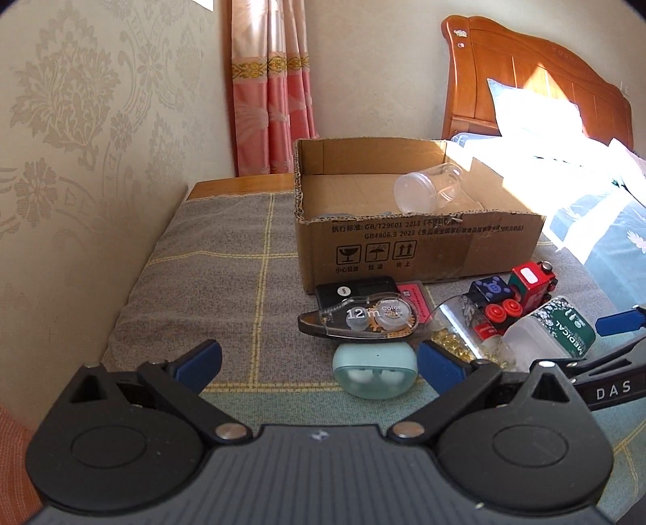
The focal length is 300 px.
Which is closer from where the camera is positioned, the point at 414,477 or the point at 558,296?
the point at 414,477

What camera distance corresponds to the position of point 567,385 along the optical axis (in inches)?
2.46

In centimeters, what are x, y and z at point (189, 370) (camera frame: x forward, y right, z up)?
(10.0, -4.8, -3.7)

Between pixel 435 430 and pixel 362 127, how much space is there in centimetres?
152.1

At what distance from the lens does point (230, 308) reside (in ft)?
0.851

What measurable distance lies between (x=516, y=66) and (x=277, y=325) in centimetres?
169.0

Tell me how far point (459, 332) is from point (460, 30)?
4.973ft

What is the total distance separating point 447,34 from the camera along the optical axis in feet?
3.238

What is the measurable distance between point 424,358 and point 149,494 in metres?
0.119

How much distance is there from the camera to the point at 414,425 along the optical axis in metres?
0.061

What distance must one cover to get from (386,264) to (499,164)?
1010 millimetres

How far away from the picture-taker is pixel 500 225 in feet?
0.797

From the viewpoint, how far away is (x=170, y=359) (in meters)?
0.216

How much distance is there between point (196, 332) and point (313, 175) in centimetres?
30.7

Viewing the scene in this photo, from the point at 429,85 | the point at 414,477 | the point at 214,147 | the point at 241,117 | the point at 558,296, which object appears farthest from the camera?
the point at 429,85

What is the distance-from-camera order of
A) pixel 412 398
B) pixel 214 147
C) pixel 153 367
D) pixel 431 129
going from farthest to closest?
pixel 431 129
pixel 214 147
pixel 412 398
pixel 153 367

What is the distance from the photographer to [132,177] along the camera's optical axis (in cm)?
28.6

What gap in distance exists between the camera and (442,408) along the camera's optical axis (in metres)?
0.065

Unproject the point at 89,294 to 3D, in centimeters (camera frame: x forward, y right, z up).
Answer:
(20.8, -20.2, -2.0)

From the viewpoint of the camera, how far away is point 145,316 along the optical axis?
0.239 meters

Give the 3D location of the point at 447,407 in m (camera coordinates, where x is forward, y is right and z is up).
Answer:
(0.065, 0.032, -0.034)

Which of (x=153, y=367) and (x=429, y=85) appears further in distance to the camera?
(x=429, y=85)

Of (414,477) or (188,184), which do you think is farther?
(188,184)
